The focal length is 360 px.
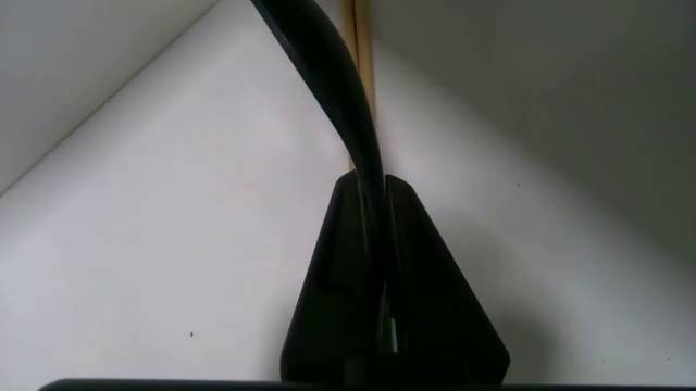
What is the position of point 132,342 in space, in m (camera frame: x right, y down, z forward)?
(-0.088, 0.061, 0.145)

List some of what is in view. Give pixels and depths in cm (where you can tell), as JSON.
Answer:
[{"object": "black utensil", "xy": [315, 43]}, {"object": "wooden stick", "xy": [361, 43], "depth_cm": 18.1}]

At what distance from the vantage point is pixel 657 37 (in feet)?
0.620

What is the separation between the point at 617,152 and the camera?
17.1cm

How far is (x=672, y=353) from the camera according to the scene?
14.7 cm

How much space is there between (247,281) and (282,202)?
3.7 centimetres

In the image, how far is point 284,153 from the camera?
0.167 metres

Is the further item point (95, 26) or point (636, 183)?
point (636, 183)

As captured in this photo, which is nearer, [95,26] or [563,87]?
[95,26]

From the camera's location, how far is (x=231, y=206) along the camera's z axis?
0.163 metres

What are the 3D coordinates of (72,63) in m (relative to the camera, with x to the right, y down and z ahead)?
(-0.101, -0.048, 0.130)

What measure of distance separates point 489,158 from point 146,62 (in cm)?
16.3

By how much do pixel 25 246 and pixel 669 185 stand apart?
0.289 metres

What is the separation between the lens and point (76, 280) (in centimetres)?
14.8

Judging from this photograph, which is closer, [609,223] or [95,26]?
[95,26]

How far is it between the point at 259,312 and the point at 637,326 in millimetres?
160

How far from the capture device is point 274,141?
16.9 centimetres

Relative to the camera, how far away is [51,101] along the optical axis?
0.442 ft
